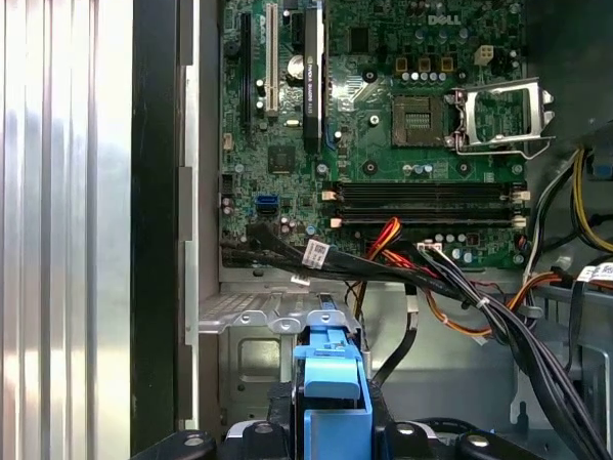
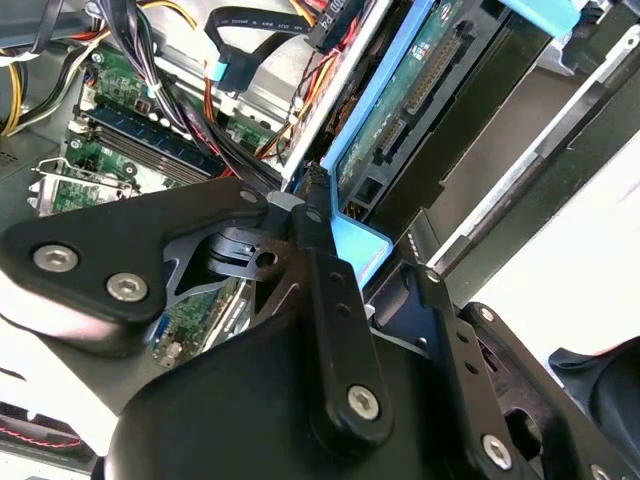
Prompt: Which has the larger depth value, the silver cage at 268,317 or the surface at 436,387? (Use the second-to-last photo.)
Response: the surface at 436,387

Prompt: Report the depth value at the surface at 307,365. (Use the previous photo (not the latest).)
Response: about 131 millimetres

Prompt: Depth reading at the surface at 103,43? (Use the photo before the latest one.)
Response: about 344 millimetres

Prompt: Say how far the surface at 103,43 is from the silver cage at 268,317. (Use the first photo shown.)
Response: about 298 millimetres

